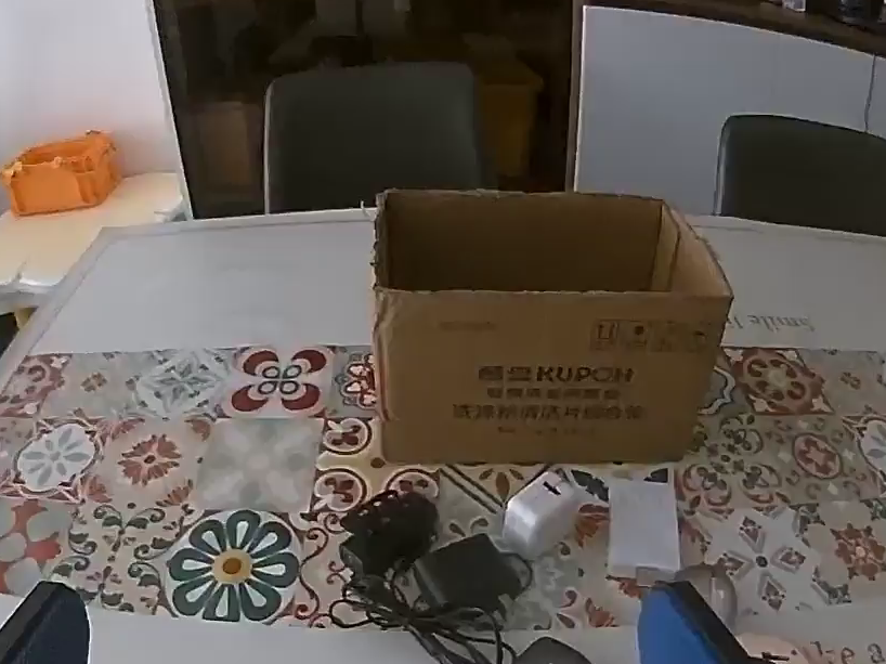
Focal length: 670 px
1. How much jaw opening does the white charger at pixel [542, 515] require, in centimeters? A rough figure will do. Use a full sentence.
The width across the white charger at pixel [542, 515] works out to 6 centimeters.
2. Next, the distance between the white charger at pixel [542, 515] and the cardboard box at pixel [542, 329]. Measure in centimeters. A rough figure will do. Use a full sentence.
The distance separating the white charger at pixel [542, 515] and the cardboard box at pixel [542, 329] is roughly 11 centimeters.
